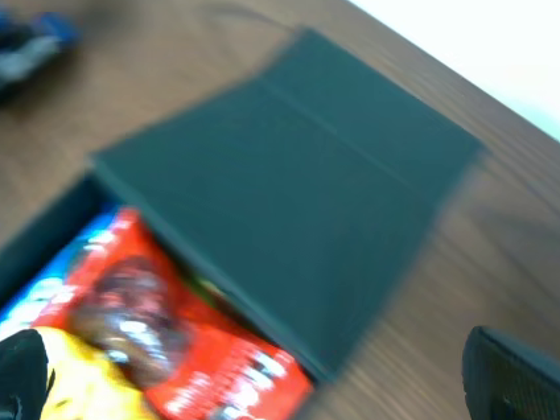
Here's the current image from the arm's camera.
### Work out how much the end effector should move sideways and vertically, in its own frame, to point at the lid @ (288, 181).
Right 1.1 inches, then down 1.8 inches.

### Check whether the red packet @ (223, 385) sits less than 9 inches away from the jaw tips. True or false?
True.

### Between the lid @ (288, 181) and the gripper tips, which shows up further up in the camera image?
The lid @ (288, 181).

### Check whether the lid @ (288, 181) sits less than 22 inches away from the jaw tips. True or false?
True.

